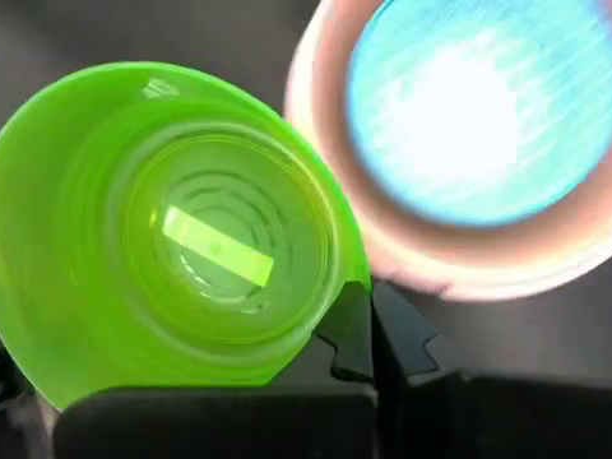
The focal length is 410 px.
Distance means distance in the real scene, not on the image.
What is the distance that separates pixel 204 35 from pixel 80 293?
0.210 meters

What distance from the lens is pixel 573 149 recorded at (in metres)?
0.225

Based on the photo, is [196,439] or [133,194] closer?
[196,439]

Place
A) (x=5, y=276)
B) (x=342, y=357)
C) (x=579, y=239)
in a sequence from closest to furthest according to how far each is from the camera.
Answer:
(x=342, y=357) → (x=5, y=276) → (x=579, y=239)

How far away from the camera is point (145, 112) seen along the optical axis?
136 millimetres

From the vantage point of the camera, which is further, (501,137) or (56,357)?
(501,137)

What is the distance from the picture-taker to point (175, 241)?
158 millimetres

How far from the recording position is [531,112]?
23.1 centimetres

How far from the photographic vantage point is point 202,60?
28.6cm

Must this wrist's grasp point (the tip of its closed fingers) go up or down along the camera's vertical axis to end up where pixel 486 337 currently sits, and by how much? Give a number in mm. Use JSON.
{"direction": "down", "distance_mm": 46}

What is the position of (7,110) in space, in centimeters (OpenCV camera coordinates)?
(-22.8, -9.1, 31.7)

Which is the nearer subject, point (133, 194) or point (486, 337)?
point (133, 194)

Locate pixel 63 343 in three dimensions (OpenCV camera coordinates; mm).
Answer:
(-84, 39, 143)

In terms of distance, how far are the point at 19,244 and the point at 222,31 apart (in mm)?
208

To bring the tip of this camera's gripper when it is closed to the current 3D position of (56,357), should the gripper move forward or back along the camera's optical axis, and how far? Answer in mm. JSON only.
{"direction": "forward", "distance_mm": 31}

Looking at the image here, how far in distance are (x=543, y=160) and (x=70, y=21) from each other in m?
0.342

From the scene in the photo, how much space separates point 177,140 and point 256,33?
6.69 inches

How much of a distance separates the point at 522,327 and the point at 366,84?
171mm

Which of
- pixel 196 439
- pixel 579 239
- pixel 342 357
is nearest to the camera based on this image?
pixel 196 439

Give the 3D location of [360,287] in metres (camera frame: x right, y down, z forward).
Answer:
(0.013, 0.014, 0.099)

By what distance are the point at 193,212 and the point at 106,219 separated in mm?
32

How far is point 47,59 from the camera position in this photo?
1.024ft

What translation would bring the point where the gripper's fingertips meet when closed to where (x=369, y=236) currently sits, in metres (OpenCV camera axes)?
(0.021, -0.015, 0.111)

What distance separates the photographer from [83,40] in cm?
30.7

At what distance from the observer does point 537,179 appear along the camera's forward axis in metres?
0.227

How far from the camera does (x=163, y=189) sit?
0.154 metres

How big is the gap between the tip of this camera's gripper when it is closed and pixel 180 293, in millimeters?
78
